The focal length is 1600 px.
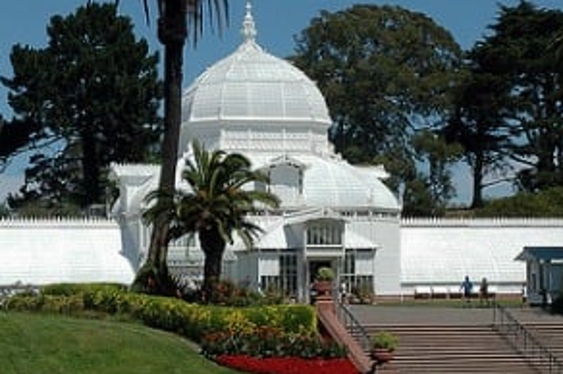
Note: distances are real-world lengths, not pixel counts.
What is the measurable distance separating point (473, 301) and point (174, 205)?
20719mm

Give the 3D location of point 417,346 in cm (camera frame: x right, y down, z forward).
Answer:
(411, 482, 4859)

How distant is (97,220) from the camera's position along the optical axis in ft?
251

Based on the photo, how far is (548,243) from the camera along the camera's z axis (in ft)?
264

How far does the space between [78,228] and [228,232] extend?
23.1m

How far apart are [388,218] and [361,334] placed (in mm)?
25281

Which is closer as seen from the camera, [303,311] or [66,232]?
[303,311]

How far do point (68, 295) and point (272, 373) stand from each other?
1590 centimetres

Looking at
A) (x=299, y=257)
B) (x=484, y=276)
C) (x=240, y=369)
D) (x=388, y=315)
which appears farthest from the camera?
(x=484, y=276)

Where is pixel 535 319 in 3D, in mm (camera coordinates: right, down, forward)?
(8599, 4497, 54826)

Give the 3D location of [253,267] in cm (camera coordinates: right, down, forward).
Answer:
(-115, 331, 6624)

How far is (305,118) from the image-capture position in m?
79.9

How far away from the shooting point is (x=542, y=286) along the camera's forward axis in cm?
6719

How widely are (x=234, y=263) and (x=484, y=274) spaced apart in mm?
14827

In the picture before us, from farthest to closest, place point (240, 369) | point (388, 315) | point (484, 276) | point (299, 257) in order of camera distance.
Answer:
1. point (484, 276)
2. point (299, 257)
3. point (388, 315)
4. point (240, 369)

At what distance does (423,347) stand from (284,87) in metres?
33.6

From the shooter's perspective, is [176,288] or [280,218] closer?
[176,288]

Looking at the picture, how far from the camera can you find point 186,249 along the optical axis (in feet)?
231

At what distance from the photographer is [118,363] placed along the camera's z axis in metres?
45.9

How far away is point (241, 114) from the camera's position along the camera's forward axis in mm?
79341

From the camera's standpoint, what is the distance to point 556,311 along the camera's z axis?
189 feet

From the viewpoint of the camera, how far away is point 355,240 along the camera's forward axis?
6864cm

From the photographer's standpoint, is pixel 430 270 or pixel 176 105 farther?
pixel 430 270
